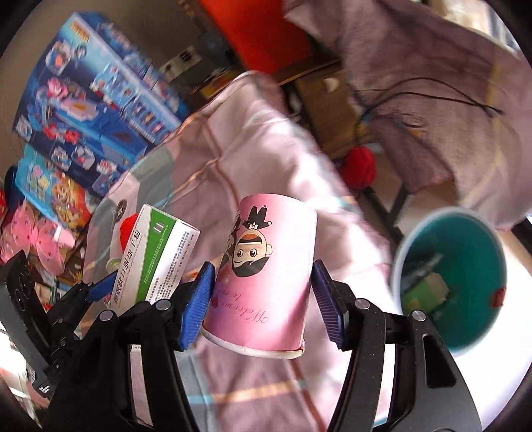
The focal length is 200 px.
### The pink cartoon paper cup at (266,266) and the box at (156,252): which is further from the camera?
the box

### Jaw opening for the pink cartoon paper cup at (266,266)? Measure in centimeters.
4.9 centimeters

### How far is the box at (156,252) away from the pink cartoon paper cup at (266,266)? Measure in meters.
0.110 meters

